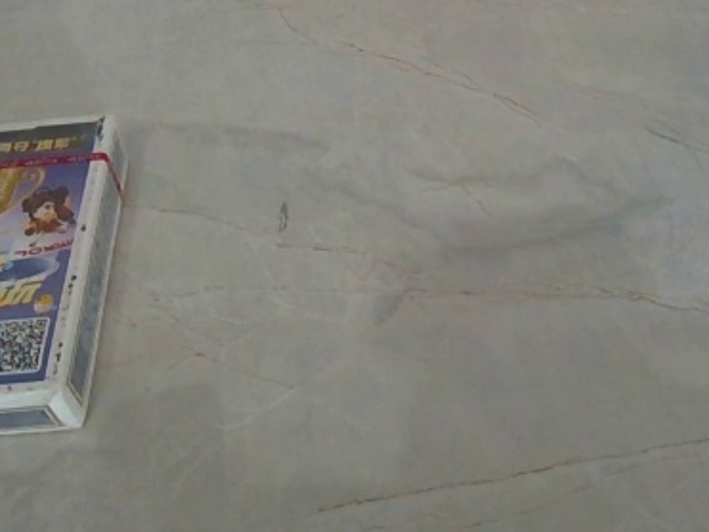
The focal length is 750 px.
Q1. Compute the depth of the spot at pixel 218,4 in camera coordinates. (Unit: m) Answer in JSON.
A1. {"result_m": 0.276}

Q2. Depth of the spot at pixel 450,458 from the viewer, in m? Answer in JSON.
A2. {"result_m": 0.164}

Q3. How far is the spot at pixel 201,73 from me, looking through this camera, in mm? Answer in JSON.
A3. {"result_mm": 249}

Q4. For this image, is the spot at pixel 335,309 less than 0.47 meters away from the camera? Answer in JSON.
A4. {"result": true}

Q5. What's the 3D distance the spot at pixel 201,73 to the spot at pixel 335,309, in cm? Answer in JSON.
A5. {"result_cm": 10.7}

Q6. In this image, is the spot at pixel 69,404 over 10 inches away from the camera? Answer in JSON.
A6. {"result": false}

